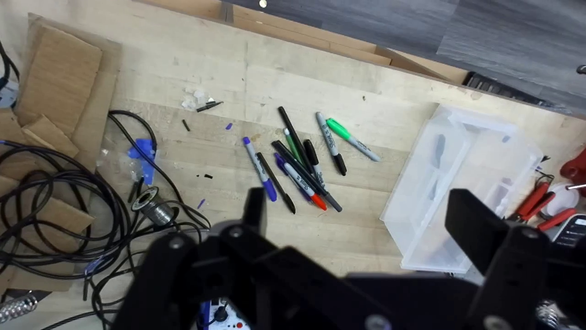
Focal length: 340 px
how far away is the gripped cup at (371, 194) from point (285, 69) no gripped cup in view
